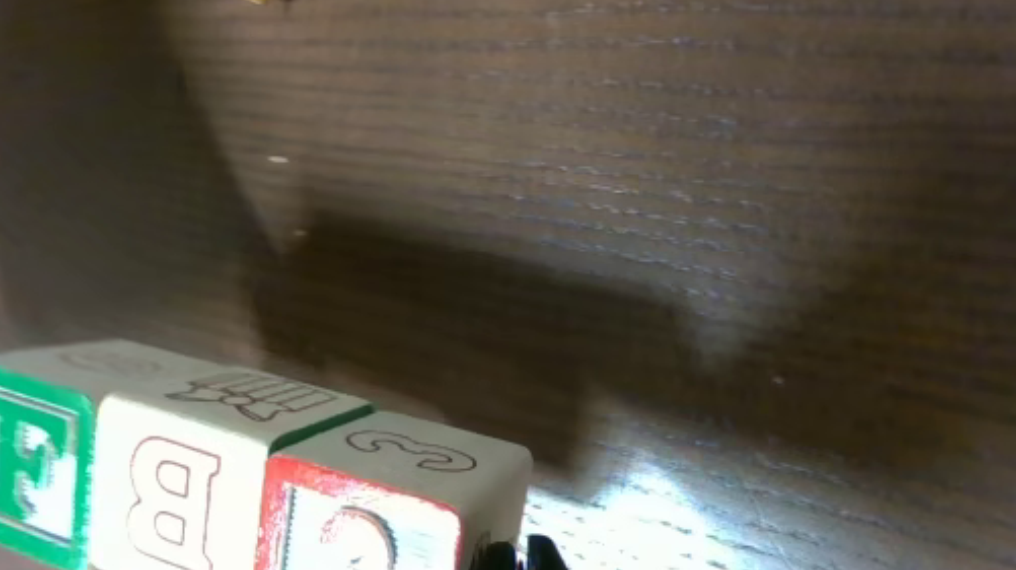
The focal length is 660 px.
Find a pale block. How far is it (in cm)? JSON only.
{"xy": [398, 489], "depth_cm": 8.6}
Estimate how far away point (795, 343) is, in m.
0.109
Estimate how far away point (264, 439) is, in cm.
9.3
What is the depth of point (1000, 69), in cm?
9.3
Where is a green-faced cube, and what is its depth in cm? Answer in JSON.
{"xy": [33, 390], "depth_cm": 10.6}
